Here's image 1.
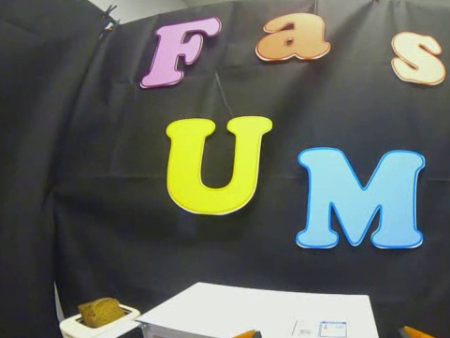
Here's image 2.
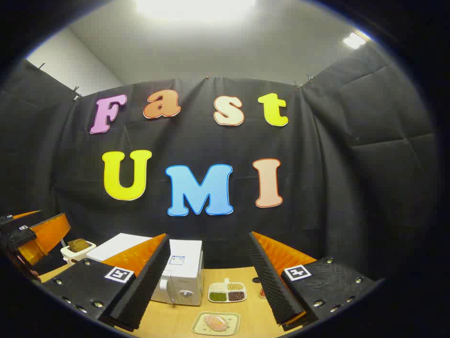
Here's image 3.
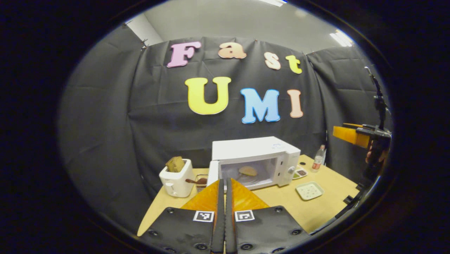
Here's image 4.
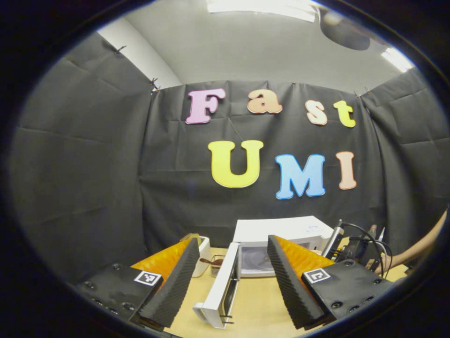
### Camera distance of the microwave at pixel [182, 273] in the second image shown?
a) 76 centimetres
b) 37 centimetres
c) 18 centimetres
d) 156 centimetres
b)

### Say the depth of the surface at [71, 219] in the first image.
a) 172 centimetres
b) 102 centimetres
b)

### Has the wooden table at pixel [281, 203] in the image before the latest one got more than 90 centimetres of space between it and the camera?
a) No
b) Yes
a)

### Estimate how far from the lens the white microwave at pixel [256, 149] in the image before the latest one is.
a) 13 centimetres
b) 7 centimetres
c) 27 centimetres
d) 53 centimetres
d)

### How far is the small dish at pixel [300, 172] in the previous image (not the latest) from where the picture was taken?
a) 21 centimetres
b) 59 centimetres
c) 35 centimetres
b)

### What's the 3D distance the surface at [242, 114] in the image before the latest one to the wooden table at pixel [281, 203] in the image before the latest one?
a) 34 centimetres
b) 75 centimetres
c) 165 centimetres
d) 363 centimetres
b)

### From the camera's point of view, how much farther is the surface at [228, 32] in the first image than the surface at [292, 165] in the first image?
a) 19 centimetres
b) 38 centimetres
a)

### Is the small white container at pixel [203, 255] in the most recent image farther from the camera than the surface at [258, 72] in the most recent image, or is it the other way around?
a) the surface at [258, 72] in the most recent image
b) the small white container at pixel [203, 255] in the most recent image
a)

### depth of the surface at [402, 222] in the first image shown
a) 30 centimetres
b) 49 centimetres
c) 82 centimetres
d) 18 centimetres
c)

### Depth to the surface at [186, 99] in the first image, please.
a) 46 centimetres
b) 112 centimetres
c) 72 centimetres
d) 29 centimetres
b)

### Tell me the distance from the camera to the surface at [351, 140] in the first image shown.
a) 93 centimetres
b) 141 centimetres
a)

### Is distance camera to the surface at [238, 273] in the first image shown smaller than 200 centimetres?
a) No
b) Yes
b)

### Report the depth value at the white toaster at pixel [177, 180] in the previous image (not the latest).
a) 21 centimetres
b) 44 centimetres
b)

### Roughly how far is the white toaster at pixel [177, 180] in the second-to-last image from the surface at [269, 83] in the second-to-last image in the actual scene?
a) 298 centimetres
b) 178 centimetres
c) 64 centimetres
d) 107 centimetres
d)

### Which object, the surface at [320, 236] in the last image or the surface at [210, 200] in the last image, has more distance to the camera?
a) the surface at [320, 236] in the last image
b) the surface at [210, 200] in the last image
b)

